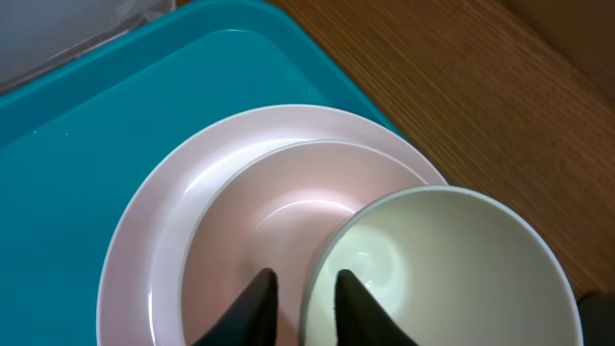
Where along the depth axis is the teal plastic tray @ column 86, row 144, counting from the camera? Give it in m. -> around 0.175 m
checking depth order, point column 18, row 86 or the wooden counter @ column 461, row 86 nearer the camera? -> point column 18, row 86
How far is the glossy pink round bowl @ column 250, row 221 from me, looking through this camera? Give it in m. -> around 0.170 m
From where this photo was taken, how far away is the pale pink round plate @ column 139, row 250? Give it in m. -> around 0.149 m
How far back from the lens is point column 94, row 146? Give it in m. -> around 0.175 m
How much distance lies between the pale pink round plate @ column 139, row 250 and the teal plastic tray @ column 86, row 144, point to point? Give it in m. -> around 0.074 m
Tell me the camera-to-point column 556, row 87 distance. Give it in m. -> around 0.247 m
